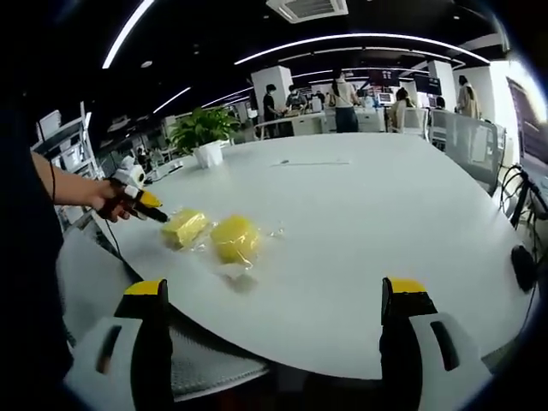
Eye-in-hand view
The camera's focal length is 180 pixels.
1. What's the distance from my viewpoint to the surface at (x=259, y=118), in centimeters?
505.1 cm
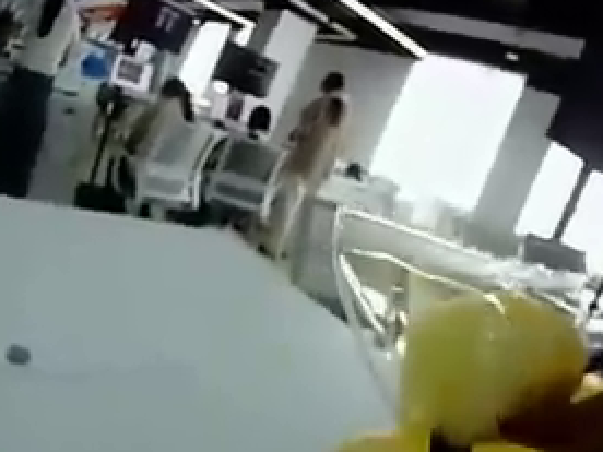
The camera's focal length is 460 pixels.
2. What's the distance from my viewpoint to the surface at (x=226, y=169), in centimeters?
292.2 cm
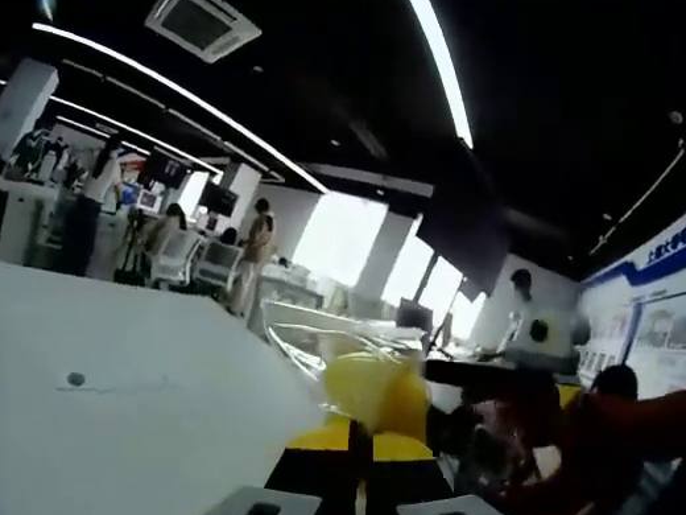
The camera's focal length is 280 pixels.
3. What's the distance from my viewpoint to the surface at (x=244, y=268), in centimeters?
300.6 cm
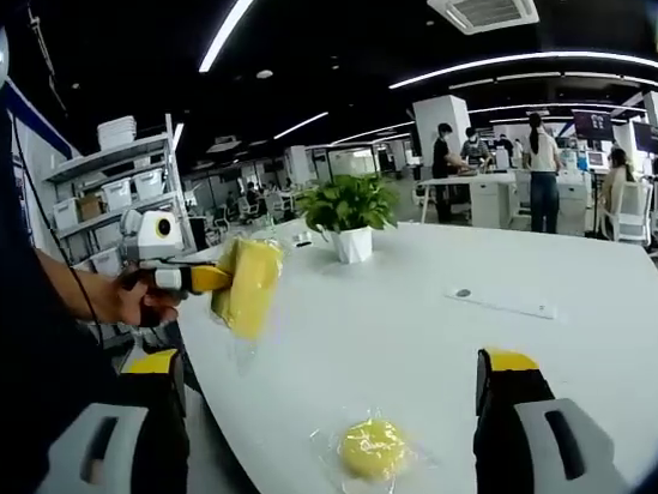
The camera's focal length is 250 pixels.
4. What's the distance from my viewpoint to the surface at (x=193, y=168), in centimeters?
494.6 cm
